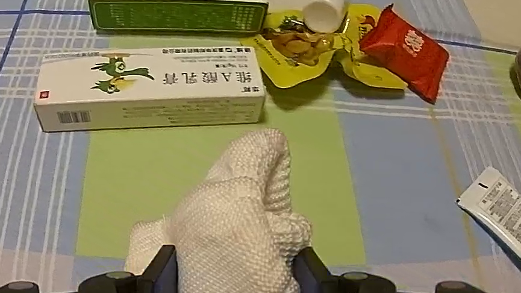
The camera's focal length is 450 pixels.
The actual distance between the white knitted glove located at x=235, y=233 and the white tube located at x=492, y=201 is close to 20.4 cm.
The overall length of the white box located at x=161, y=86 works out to 12.5 cm.
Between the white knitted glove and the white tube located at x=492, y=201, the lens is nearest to the white knitted glove.
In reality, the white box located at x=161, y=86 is 4.5 cm wide.
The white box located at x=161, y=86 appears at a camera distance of 23.8 cm.
